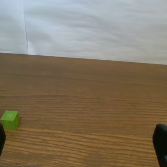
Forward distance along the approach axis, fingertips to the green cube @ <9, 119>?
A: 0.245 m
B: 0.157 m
B

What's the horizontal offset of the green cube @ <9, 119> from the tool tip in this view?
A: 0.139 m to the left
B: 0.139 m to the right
A

